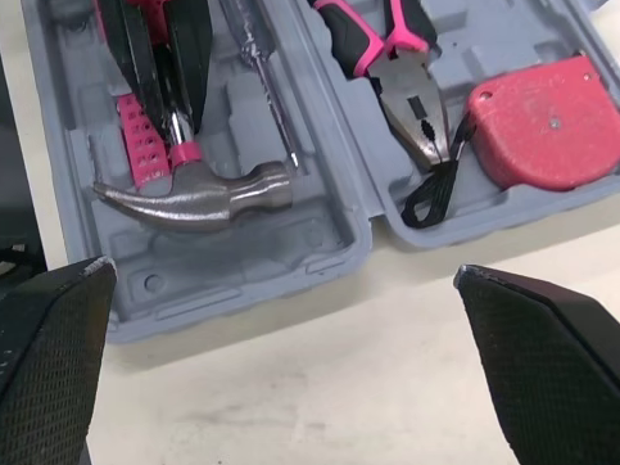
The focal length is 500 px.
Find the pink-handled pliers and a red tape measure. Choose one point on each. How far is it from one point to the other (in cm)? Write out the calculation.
Pink-handled pliers: at (410, 22), depth ≈ 22.7 cm
Red tape measure: at (546, 122), depth ≈ 20.8 cm
Gap across the image ≈ 7.1 cm
Depth gap = 22.7 - 20.8 = 1.9 cm
Distance = √(gap across the image² + depth gap²) = √(7.1² + 1.9²) = 7.3 cm
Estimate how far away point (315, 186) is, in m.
0.21
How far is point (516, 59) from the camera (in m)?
0.23
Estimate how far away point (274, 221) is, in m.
0.21
